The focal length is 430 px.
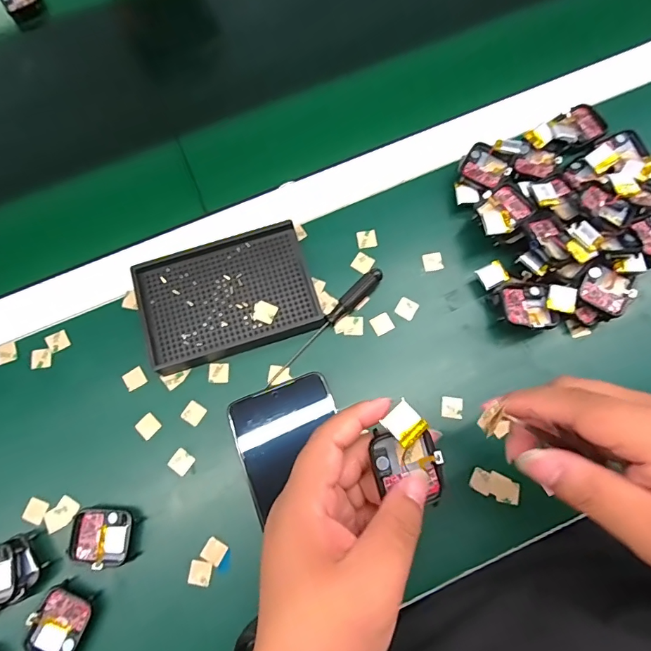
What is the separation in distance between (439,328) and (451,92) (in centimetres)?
159.7

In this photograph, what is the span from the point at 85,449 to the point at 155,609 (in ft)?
0.413

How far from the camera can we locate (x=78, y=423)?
13.35 inches

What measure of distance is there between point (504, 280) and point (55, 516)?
385 mm

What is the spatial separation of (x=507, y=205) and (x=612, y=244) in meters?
0.088

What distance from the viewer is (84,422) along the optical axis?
339 millimetres

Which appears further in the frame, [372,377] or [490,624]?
[372,377]

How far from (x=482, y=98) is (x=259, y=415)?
1.723m

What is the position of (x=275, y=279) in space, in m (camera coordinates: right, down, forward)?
(-0.040, -0.037, 0.353)

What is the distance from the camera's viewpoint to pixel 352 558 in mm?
203

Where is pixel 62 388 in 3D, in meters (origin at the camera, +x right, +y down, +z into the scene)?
(-0.211, 0.051, 0.349)

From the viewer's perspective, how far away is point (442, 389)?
1.115ft

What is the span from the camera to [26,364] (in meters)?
0.356

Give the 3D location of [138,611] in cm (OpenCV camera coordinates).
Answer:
(-13.1, 20.1, 30.5)

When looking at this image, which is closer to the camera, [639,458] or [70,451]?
[639,458]

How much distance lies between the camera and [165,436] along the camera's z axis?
336mm

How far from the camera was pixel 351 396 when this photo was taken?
0.344 m

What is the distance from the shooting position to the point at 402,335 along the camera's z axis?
0.353 metres

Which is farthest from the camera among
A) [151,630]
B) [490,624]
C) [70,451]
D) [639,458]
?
[70,451]

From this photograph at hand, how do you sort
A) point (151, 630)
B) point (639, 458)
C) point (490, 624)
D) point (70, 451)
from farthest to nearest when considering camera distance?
point (70, 451) > point (151, 630) > point (490, 624) > point (639, 458)

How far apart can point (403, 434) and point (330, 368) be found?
0.117 metres

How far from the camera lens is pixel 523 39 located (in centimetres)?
151.3

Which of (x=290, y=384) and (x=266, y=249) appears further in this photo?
(x=266, y=249)
